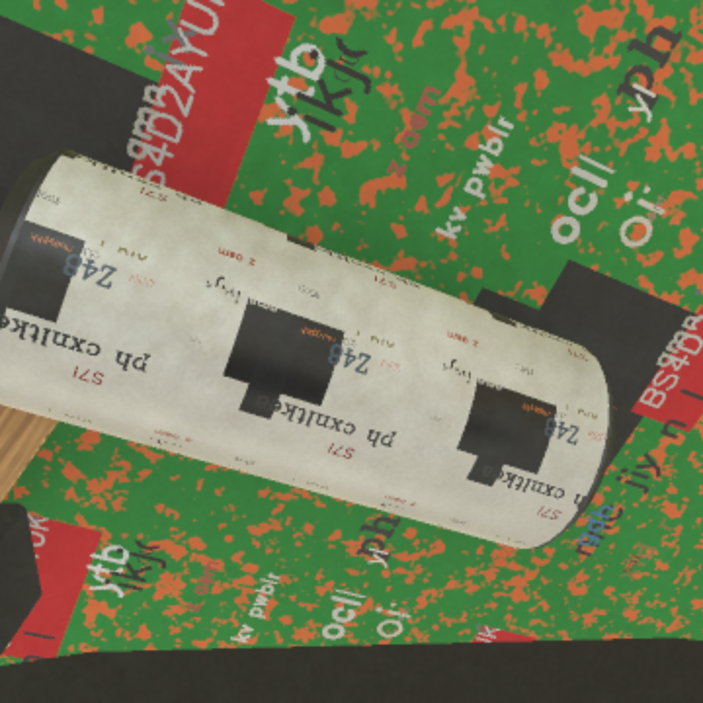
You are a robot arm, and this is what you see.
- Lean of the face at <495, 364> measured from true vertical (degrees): 34
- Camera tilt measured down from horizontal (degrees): 61
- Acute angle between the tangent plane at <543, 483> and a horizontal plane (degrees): 10
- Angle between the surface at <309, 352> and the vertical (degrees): 58
